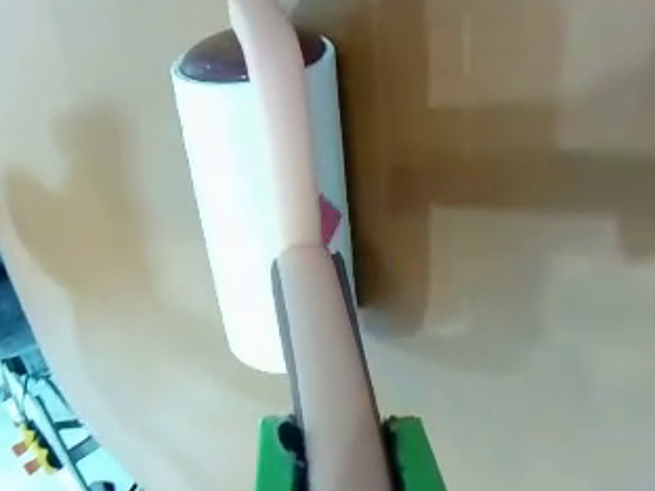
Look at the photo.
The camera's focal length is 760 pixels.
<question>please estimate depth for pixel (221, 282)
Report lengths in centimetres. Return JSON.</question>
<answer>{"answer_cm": 21.6}</answer>
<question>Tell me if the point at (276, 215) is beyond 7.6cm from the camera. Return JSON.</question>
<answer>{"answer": true}</answer>
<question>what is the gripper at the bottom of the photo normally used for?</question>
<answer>grabbing and holding objects</answer>
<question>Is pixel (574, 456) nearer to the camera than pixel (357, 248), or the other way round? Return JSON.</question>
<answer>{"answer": "pixel (574, 456)"}</answer>
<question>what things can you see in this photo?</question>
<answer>a white cylinder with a dark end, a pale tan gripper with green parts, a tabletop, some clutter at the lower left</answer>
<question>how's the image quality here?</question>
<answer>a bit blurry and soft, with bright highlights</answer>
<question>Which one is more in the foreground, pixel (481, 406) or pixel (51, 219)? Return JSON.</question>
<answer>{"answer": "pixel (481, 406)"}</answer>
